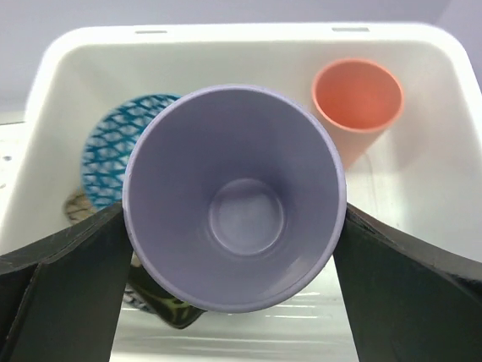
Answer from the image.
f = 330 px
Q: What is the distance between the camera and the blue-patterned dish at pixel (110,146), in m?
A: Looks like 0.276 meters.
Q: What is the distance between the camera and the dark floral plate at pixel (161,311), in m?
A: Looks like 0.298 meters.
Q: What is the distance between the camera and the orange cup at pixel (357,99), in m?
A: Looks like 0.370 meters.
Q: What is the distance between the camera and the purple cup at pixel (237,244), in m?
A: Looks like 0.192 meters.
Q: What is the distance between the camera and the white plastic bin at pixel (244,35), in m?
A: Looks like 0.341 meters.
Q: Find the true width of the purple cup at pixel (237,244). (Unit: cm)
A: 8.4 centimeters
